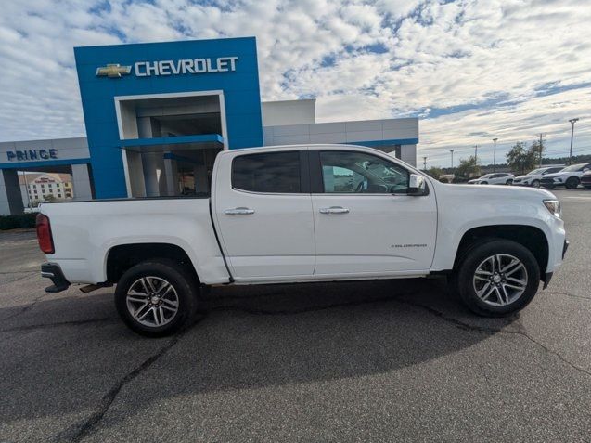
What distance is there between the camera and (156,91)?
15158 mm

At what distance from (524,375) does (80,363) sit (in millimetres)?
4015

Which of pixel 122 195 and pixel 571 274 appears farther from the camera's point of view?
pixel 122 195

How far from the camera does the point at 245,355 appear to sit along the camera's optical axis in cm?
317

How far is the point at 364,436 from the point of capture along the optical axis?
2128 millimetres

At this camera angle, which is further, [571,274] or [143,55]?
[143,55]

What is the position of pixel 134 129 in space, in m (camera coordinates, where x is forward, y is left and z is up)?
(16.48, 8.23, 4.68)

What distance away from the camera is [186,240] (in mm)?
3471

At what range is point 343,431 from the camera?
2.17 metres

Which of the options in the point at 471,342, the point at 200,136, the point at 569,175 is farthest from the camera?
the point at 569,175

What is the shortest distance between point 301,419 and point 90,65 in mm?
17805

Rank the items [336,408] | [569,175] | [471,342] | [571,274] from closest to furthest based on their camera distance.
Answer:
[336,408]
[471,342]
[571,274]
[569,175]

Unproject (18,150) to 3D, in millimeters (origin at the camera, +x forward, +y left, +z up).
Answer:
(22962, 19699, 5007)

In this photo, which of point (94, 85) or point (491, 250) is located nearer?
point (491, 250)

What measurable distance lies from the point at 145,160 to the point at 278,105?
1224 centimetres

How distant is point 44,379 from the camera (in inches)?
115

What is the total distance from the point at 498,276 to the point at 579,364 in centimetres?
112

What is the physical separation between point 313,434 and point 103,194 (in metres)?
17.1

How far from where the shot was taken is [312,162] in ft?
12.2

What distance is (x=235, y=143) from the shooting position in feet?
52.0

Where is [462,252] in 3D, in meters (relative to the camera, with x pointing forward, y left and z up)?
(3.79, -1.96, -0.36)

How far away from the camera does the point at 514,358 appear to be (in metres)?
2.88

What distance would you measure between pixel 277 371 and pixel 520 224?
3086 mm
